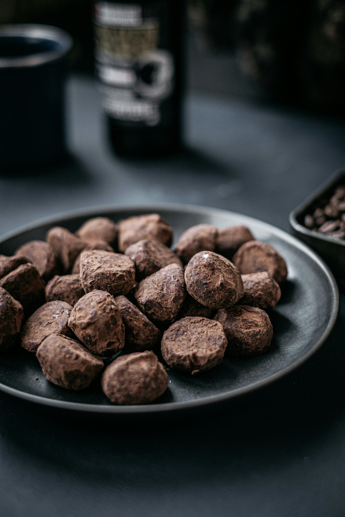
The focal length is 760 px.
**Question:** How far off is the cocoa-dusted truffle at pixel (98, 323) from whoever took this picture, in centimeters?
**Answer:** about 31.5 cm

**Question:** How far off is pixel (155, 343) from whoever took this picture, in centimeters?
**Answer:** about 33.4 cm

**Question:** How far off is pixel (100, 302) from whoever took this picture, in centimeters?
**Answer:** about 32.0 cm

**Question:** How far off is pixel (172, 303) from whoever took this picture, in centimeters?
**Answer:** about 33.5 cm

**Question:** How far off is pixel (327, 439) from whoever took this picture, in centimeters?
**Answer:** about 31.4 cm

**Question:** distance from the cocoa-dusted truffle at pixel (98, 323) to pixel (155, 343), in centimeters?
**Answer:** about 3.2 cm

